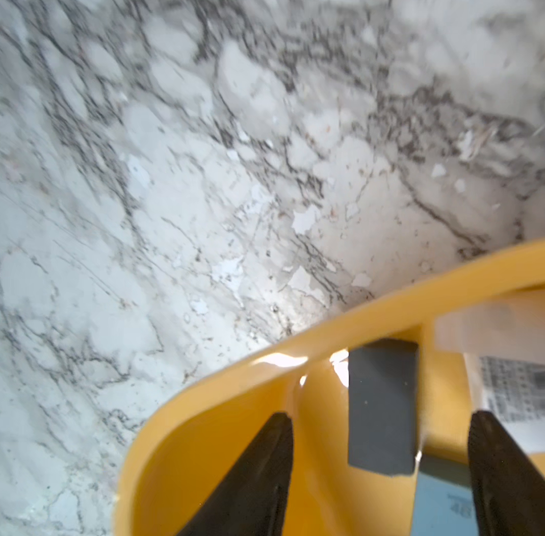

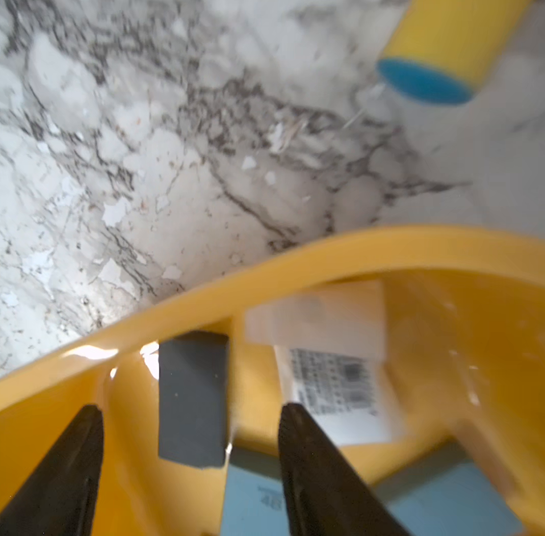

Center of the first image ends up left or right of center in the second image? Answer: Left.
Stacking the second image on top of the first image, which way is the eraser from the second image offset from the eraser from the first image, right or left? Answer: Left.
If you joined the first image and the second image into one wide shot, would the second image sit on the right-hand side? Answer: Yes.
